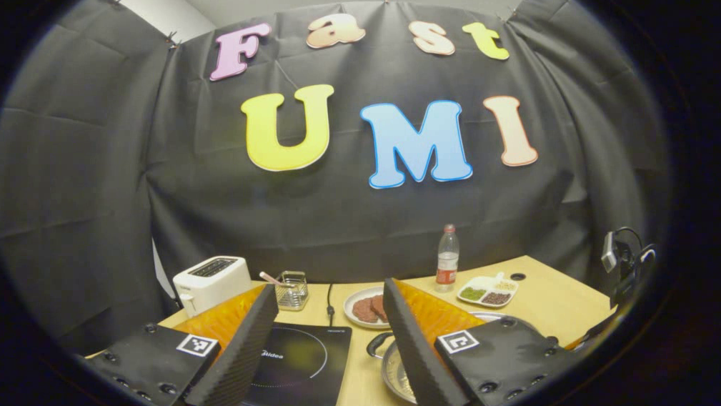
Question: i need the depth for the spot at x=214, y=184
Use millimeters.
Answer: 716 mm

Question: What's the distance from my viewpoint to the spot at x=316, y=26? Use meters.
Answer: 0.694 m

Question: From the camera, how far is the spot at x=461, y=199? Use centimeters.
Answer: 74.6 cm

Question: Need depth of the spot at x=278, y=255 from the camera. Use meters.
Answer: 0.757 m

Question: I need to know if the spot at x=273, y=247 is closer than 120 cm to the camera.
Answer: yes

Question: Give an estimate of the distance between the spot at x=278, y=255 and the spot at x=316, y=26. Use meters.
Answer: 1.098 m

